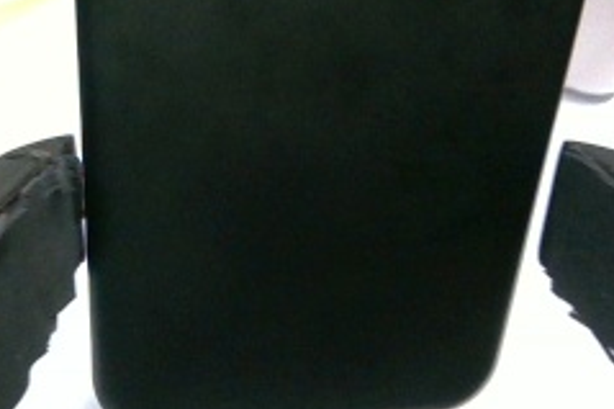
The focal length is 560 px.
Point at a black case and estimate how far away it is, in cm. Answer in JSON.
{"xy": [324, 55], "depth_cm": 8.0}
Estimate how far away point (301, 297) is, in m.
0.092
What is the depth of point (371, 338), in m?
0.096
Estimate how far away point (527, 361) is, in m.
0.205
